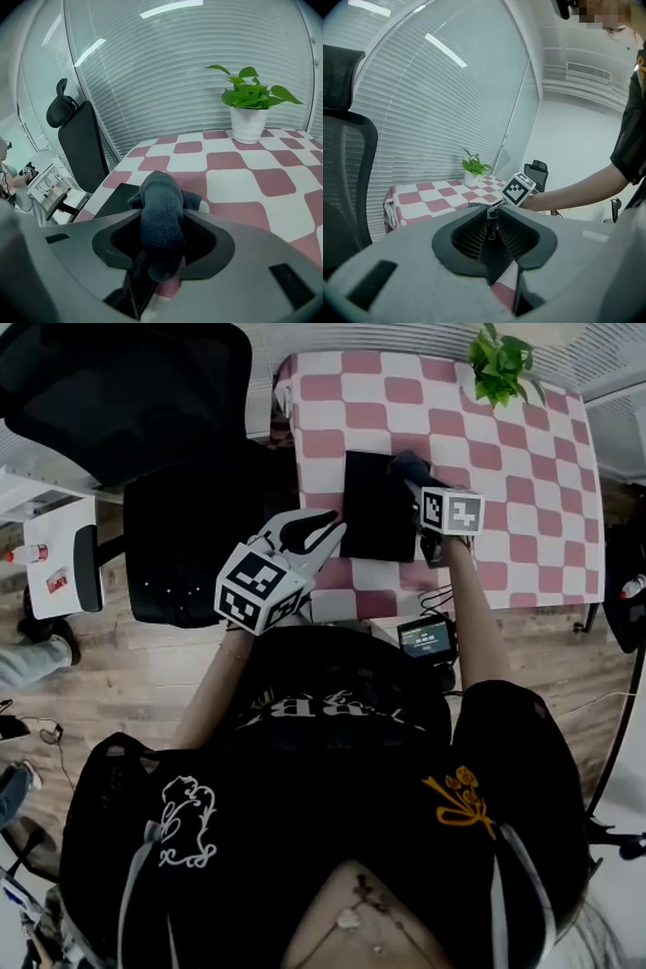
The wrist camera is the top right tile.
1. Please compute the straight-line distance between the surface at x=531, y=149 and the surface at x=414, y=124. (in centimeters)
Somewhere around 197.5 centimeters.
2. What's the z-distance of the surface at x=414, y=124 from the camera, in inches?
Its depth is about 13.8 inches.
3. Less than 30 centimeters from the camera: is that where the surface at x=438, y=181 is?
no
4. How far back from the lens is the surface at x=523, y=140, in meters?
I'd say 1.565 meters.
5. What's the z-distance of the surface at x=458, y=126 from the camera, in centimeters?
Somewhere near 53.2 centimeters.
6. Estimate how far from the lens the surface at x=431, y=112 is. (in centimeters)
The camera is 38.7 centimeters from the surface at x=431, y=112.
